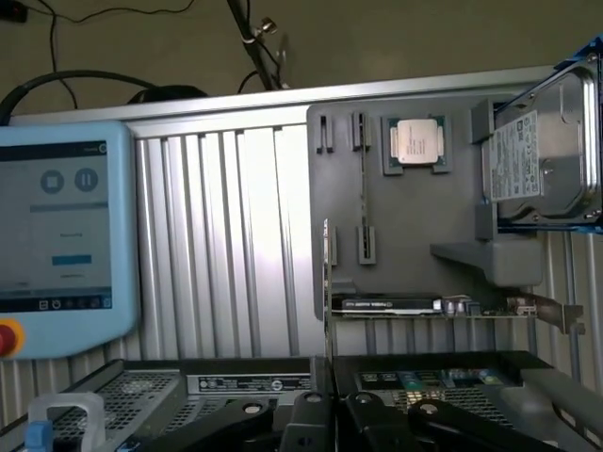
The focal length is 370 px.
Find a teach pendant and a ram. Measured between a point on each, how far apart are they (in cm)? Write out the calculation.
Teach pendant: pixel (57, 225), depth ≈ 36.0 cm
Ram: pixel (365, 178), depth ≈ 35.9 cm
Difference in the image plane ≈ 30.5 cm
Depth difference = 36.0 - 35.9 = 0.1 cm
Total distance = √(difference in the image plane² + depth difference²) = √(30.5² + 0.1²) = 30.5 cm
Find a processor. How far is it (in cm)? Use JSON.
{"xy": [416, 140], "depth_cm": 35.1}
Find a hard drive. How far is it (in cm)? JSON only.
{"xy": [542, 140], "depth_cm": 25.8}
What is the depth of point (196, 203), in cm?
38.4
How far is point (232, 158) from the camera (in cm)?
38.3
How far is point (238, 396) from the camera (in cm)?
36.3
